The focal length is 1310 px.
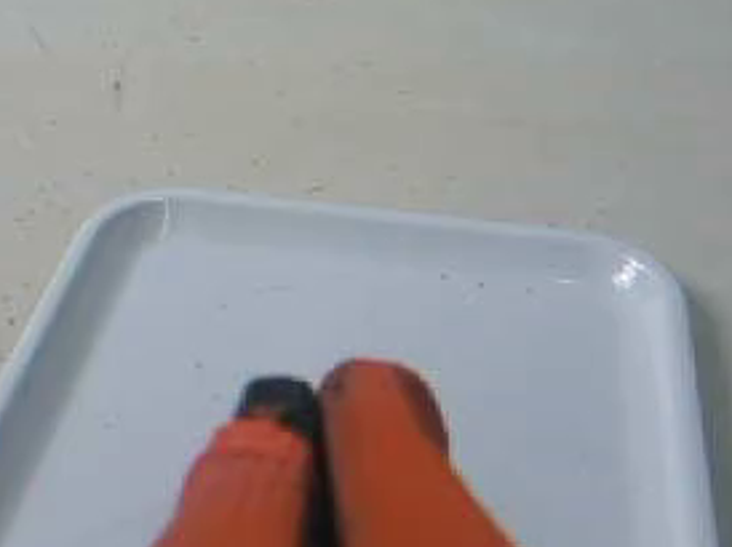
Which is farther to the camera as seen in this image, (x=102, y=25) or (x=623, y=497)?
(x=102, y=25)

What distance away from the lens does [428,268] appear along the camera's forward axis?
0.436 m

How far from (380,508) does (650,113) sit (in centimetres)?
44.6

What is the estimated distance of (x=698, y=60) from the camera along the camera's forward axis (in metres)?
0.551

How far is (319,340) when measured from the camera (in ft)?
1.341

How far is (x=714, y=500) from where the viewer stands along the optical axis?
1.199ft

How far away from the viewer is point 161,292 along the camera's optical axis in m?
0.423

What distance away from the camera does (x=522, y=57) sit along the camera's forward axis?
0.551 meters

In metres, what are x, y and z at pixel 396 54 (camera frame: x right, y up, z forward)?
(0.013, 0.092, 0.551)

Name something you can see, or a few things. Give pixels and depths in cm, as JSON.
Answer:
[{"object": "tray", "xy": [527, 310], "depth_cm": 42.2}]

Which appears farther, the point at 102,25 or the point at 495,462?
the point at 102,25

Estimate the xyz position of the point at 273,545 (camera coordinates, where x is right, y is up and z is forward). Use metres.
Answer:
(-0.006, -0.018, 0.090)

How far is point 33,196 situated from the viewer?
46.4 cm

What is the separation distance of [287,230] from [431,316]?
6.0cm

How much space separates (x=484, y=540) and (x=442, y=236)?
35.2 cm

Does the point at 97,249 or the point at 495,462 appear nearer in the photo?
the point at 495,462

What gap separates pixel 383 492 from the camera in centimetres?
9.6

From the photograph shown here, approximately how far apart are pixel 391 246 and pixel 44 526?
149mm
